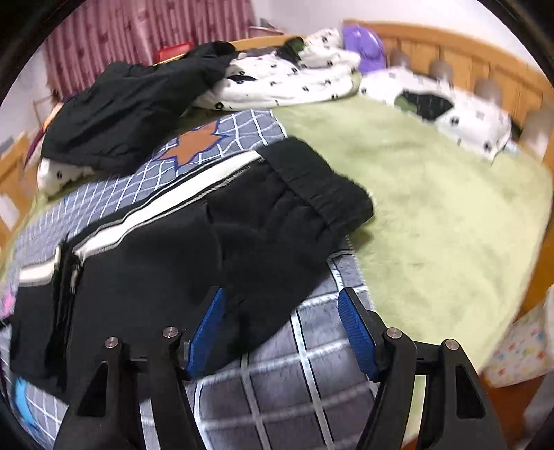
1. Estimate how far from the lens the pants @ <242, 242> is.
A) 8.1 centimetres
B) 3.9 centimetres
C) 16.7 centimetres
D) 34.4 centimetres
C
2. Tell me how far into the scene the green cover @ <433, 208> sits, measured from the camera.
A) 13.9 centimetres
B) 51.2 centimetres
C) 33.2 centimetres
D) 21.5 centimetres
D
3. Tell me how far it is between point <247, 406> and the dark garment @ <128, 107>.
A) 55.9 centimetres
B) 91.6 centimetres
A
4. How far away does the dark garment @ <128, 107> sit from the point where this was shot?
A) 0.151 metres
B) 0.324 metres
B
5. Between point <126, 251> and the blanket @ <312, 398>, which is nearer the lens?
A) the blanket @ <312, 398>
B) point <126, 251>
A
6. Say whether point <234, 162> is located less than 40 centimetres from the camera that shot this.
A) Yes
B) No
A
